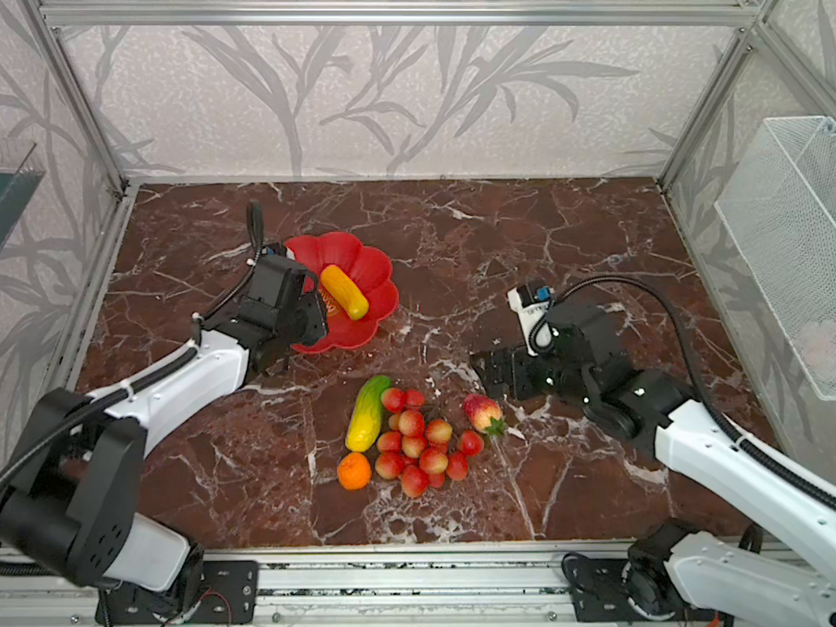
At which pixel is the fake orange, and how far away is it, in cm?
(353, 471), 81.6 cm
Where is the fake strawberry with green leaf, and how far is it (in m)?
(484, 413), 0.866 m
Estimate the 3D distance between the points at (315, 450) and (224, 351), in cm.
34.9
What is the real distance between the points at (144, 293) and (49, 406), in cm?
62.1
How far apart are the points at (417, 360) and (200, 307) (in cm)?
39.9
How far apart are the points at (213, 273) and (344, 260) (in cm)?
24.9
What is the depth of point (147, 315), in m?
1.03
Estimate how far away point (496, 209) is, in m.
1.19
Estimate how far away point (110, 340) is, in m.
1.00
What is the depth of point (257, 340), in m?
0.64
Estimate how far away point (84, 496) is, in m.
0.44
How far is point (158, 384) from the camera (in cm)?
52.4
